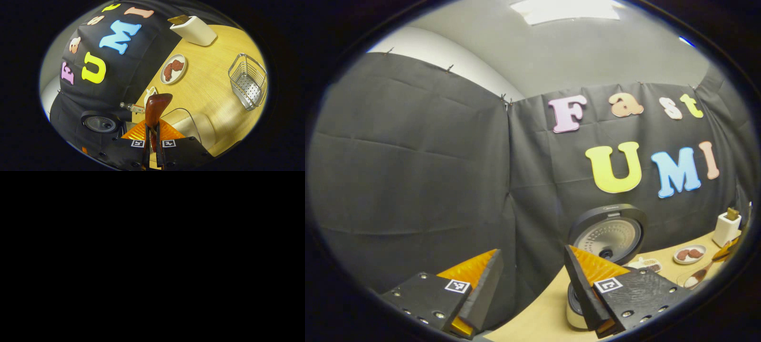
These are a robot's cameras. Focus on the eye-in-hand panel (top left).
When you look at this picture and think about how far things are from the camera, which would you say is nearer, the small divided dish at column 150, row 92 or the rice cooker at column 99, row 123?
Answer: The rice cooker.
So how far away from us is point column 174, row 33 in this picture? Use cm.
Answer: ~55.9 centimetres.
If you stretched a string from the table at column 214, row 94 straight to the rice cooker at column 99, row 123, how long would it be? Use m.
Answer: ~0.546 metres.
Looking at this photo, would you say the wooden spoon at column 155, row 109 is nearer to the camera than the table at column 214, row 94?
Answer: Yes.
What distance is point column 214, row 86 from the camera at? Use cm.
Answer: ~19.1 centimetres.
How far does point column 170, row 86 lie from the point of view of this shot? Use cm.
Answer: ~42.1 centimetres.
